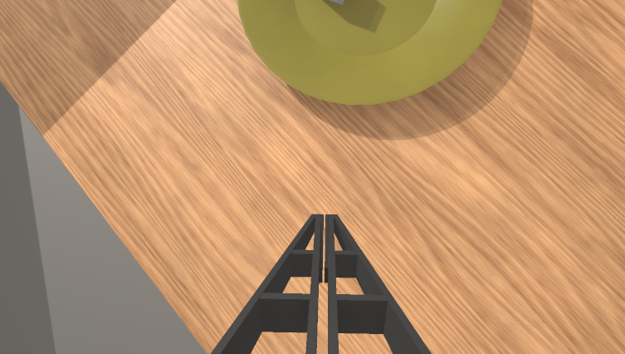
**Is the plate at [367, 32] nearer than 10cm to the camera or not? Return a boolean.**
false

**Could you check if the spot at pixel [378, 243] is closer to the camera than 47cm? Return a boolean.**
true

**Pick the farther one: the spot at pixel [20, 181] or the spot at pixel [152, 145].**
spot at pixel [20, 181]

**What's the camera depth reading for the spot at pixel [484, 71] (centimeters)? Number only.**
23.6

